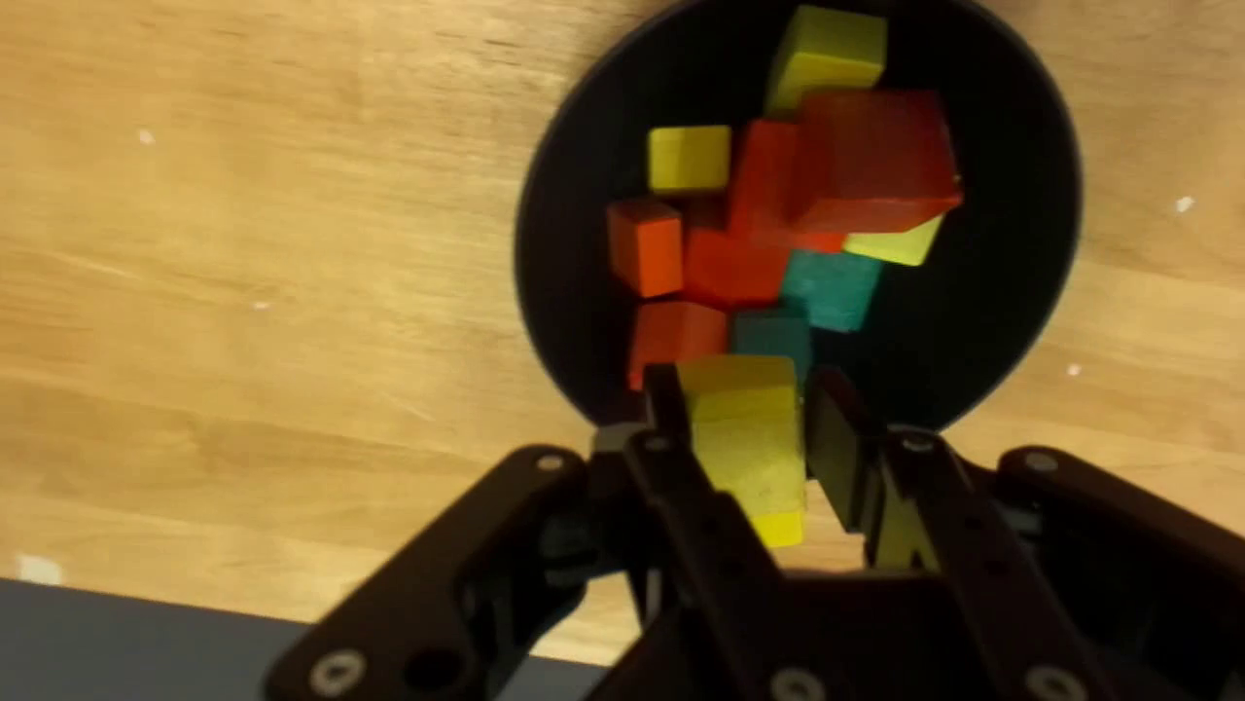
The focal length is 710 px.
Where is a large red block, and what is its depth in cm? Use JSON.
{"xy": [871, 155], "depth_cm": 20.5}
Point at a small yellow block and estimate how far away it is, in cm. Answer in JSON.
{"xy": [688, 158], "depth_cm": 23.6}
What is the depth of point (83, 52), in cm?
25.8
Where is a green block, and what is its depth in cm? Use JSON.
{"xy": [833, 288], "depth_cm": 25.8}
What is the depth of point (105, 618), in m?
0.428
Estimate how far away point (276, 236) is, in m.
0.292
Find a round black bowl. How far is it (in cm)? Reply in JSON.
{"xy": [1011, 252], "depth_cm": 23.5}
